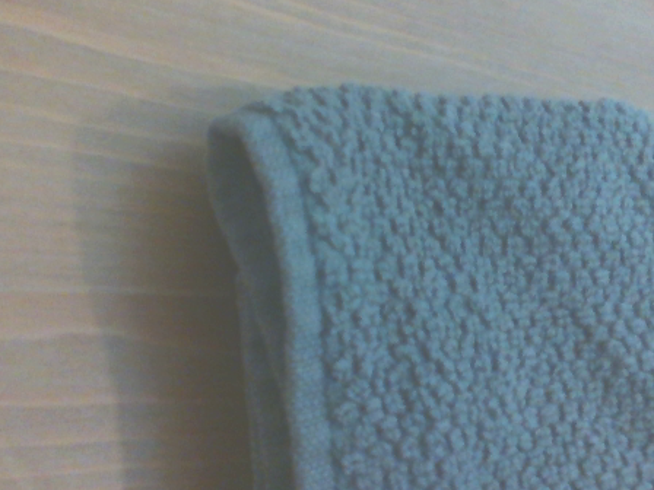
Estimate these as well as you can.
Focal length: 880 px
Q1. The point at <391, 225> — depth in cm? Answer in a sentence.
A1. From the lens, the point at <391, 225> is about 15.3 centimeters away.

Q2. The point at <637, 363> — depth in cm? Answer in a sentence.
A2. From the lens, the point at <637, 363> is about 18.3 centimeters away.

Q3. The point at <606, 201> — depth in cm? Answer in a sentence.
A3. From the lens, the point at <606, 201> is about 18.7 centimeters away.

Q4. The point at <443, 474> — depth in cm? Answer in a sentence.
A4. From the lens, the point at <443, 474> is about 14.5 centimeters away.

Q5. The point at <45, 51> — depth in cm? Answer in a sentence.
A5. From the lens, the point at <45, 51> is about 14.6 centimeters away.

